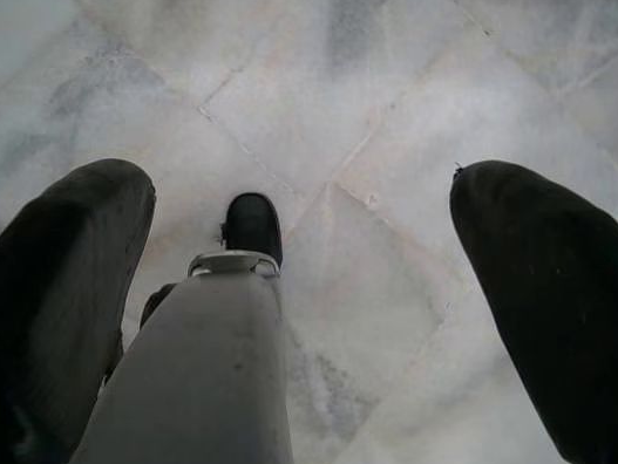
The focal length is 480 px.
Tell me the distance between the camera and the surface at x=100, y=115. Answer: 59.5cm
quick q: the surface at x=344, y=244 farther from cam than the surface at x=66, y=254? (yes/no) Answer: yes
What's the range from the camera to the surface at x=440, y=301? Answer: 65.9cm
